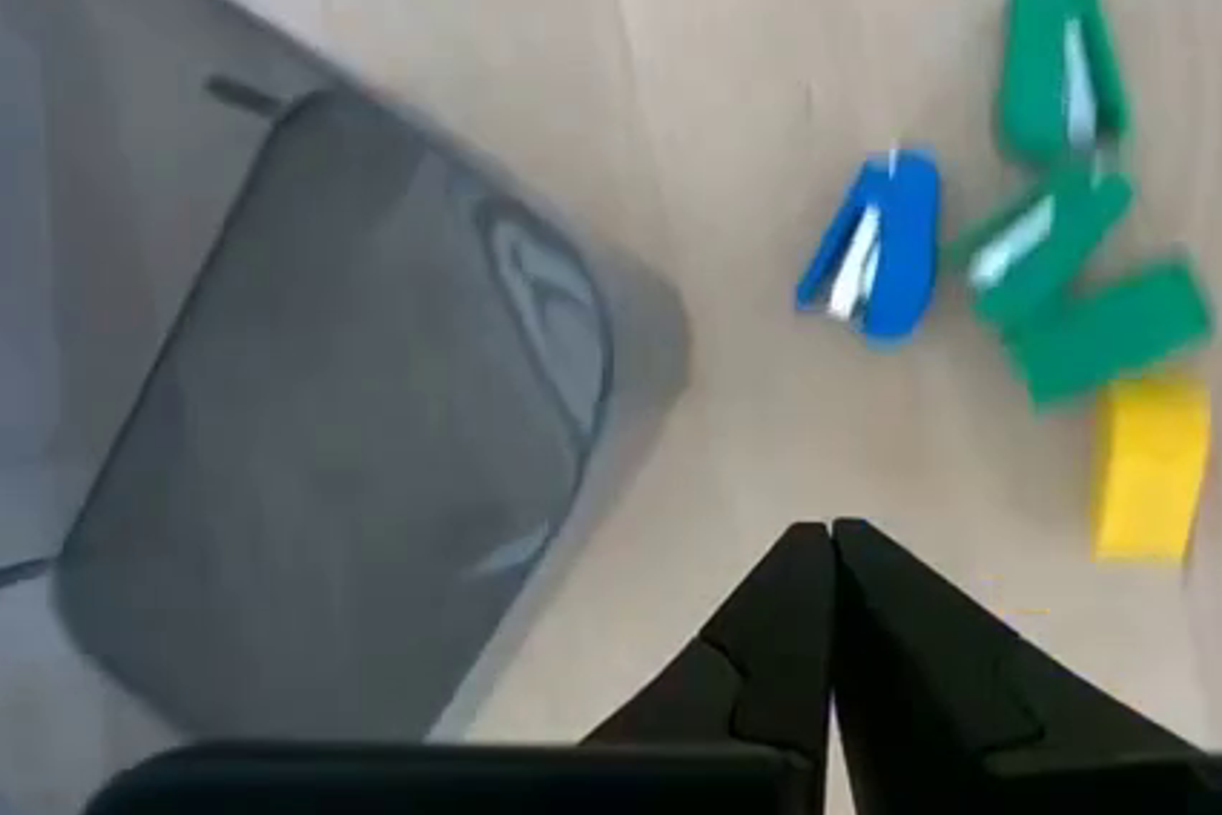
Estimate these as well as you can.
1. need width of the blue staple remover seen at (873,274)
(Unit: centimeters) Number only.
2.3
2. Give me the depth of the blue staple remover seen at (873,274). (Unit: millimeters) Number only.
194
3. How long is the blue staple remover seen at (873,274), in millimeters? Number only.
37
